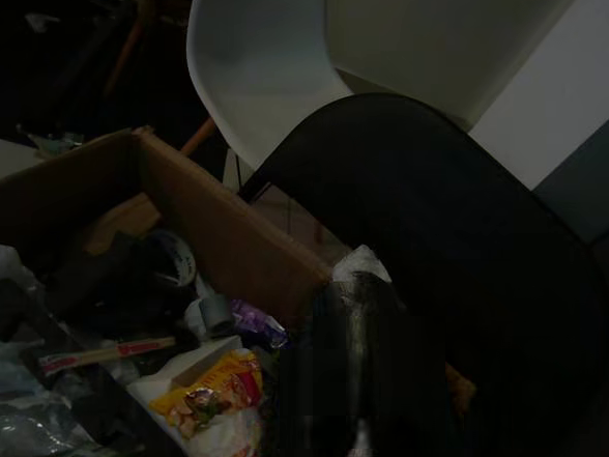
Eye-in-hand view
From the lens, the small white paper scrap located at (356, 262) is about 4.1 in away.
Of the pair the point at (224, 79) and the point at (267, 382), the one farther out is the point at (224, 79).
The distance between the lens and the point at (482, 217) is 15.5 in.
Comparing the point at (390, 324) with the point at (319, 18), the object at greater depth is the point at (319, 18).
